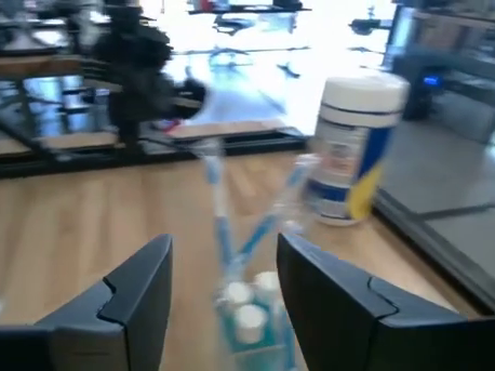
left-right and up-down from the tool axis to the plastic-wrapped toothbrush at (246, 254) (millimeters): right: 39, down: 133
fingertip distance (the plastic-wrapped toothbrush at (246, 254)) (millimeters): 262
